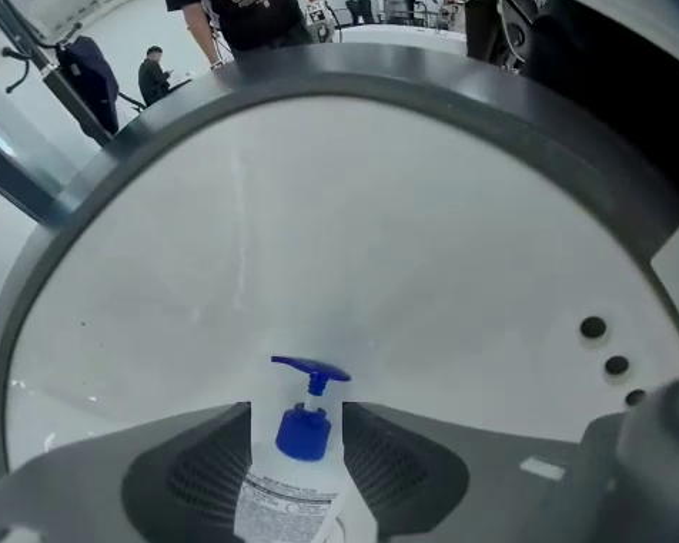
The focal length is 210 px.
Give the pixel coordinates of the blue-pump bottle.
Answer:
(288, 503)

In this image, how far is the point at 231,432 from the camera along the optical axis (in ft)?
0.21

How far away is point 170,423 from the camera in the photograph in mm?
49

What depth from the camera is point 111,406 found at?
8.3 centimetres

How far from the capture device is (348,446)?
8.5 cm

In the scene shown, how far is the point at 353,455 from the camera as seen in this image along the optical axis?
0.08 m

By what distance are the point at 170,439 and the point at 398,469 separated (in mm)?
74

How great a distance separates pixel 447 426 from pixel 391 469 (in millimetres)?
24

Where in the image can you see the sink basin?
[270, 211]

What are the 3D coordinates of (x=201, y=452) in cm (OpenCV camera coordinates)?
(-4.1, 5.6, 4.3)

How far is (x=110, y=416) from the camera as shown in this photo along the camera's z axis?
8.0cm

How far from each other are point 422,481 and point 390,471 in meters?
0.02

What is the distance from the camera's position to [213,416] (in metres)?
0.06

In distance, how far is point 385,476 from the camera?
57 mm

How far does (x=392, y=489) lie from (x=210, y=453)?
0.07 metres

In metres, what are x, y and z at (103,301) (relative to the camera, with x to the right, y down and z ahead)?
(-0.149, 0.014, 0.088)
